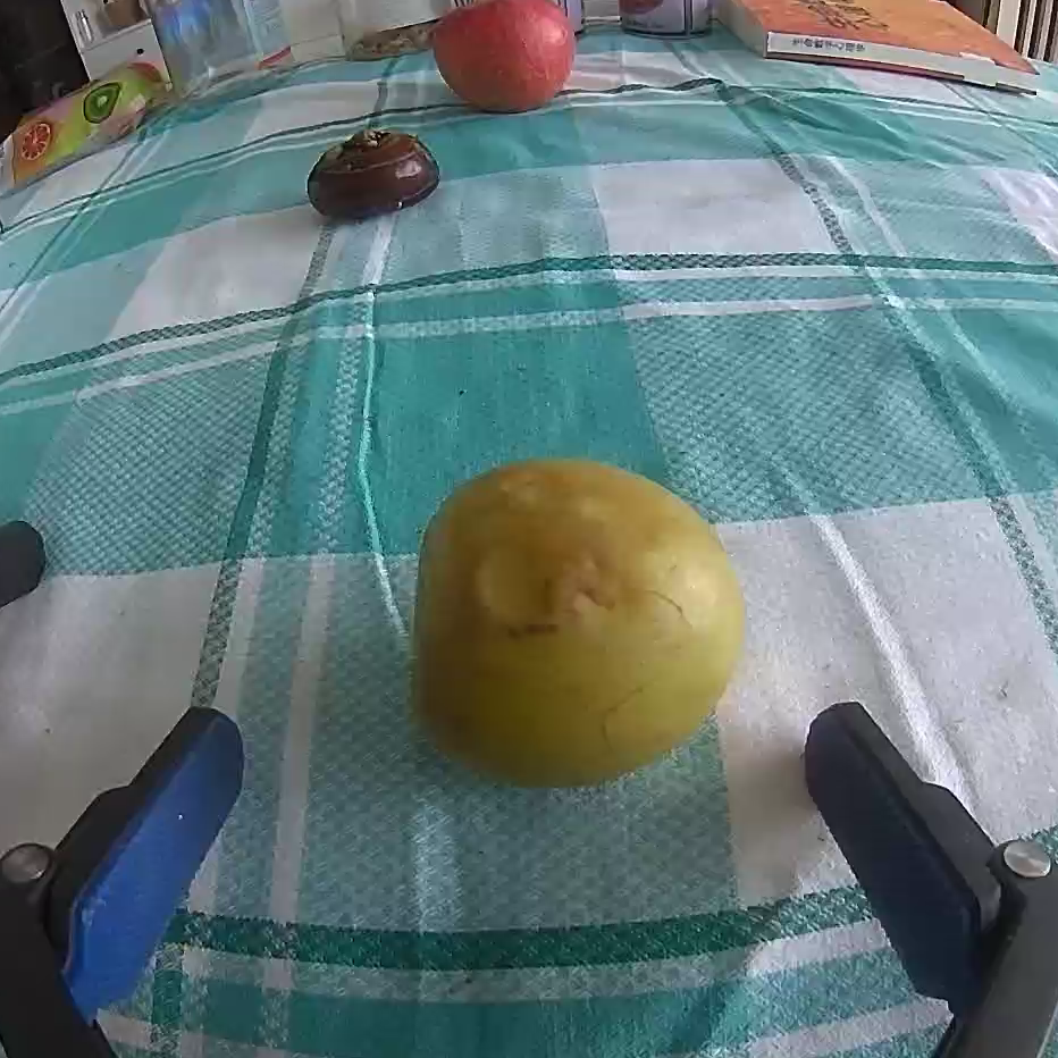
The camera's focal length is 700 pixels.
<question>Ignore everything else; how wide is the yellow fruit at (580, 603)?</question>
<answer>Just about 4.4 cm.</answer>
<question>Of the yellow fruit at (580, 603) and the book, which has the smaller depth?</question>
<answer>The yellow fruit sits closer.</answer>
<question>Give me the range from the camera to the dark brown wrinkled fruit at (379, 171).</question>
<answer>The camera is 22.2 cm from the dark brown wrinkled fruit at (379, 171).</answer>
